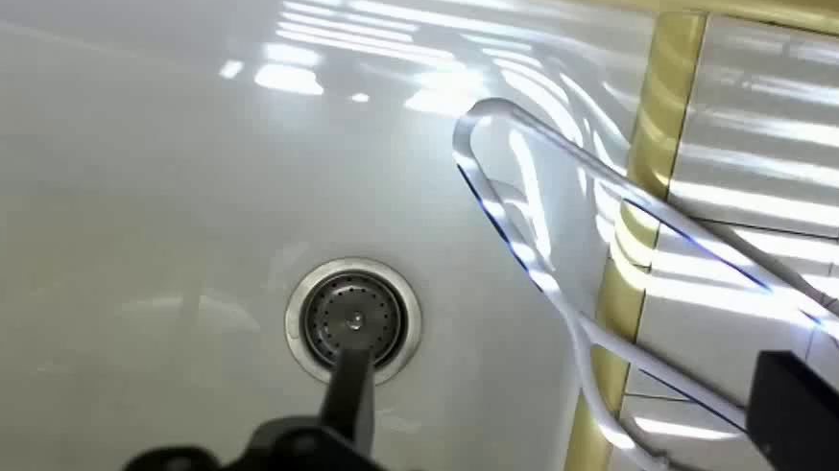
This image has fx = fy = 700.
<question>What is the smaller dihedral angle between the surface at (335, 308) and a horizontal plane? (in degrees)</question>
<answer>1</answer>
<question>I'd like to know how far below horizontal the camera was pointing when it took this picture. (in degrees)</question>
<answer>81</answer>
